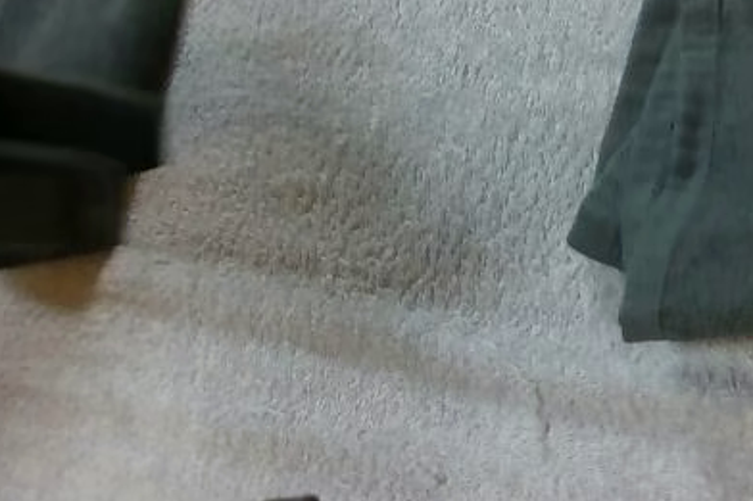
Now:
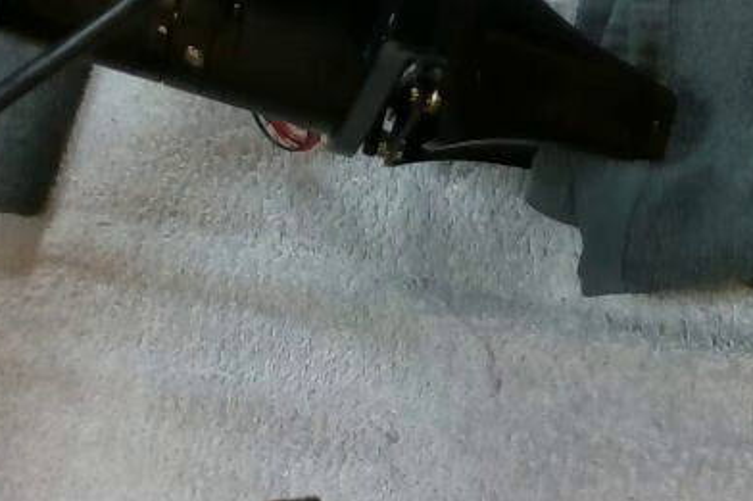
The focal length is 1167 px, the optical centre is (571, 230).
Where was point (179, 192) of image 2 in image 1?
[235, 233]
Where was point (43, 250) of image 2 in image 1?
[101, 287]
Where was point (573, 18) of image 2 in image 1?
[623, 65]
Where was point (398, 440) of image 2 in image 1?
[446, 482]
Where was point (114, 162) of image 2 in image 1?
[172, 201]
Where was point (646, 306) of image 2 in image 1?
[695, 353]
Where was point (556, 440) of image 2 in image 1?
[603, 486]
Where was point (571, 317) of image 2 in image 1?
[620, 363]
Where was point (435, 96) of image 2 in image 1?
moved
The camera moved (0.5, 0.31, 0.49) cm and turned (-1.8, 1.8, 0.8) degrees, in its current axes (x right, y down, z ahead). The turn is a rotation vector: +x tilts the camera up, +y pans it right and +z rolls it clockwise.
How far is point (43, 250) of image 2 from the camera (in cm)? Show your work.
Same point in image 1: (101, 287)
Lens distortion: small
Corrected for the turn = (101, 287) rotated by (1.8, -1.8, -0.8) degrees = (59, 258)
Parallax in x = 59 - 43 = 16 px
Pixels from centre = 59 - 571 = -512 px
Depth = (focal length * move right - pixels from centre * move ahead) / parallax = (1167 * 0.5 - (-512) * 0.49) / 16 = (583.5 - (-250.88)) / 16 = 834.38 / 16 = 52.1 cm
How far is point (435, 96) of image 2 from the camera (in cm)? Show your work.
Same point in image 1: it moved, so can't triangulate
Depth: about 32.1 cm
